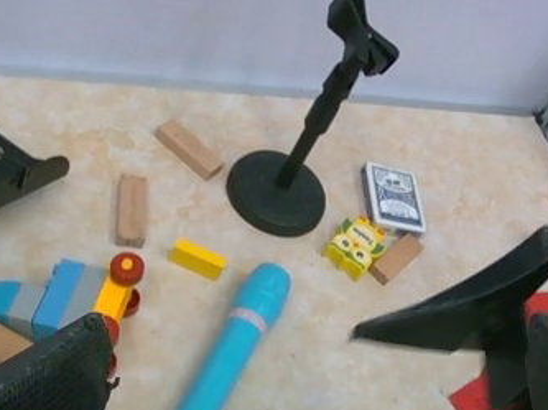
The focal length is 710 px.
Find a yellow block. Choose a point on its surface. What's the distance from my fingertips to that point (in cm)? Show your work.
Where the fingertips would meet: at (319, 330), depth: about 14.9 cm
Yellow block: at (188, 254), depth: about 65.4 cm
Forward = object depth - fingertip depth = 65.4 - 14.9 = 50.5 cm
Right of the fingertips: about -12.0 cm
Down from the fingertips: about -0.4 cm
Distance = sqrt(forward^2 + right^2 + down^2) = sqrt(50.5^2 + (-12.0)^2 + (-0.4)^2) = 51.9 cm
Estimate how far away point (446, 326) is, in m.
0.38
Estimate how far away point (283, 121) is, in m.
0.85
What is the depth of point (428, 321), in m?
0.38
